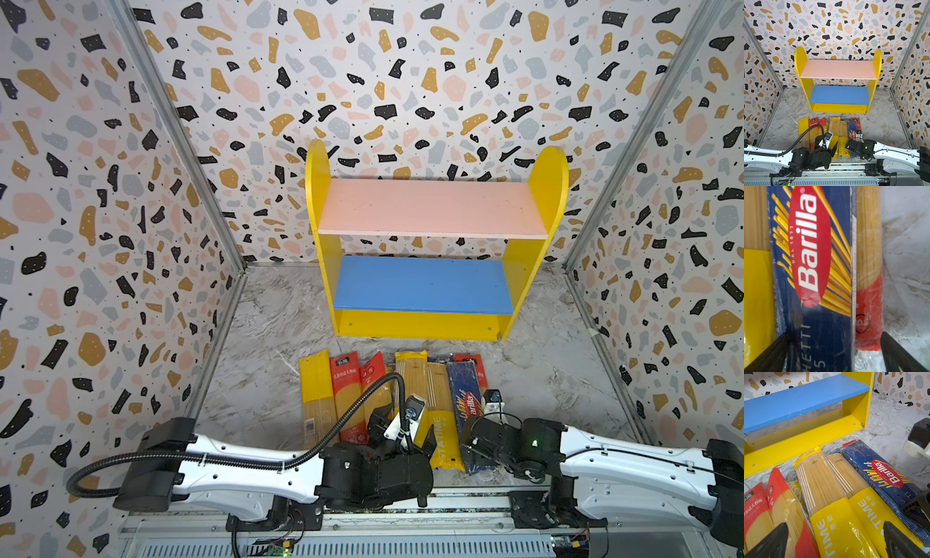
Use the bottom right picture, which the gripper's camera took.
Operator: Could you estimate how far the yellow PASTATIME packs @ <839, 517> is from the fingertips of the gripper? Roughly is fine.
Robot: Distance is 9 cm.
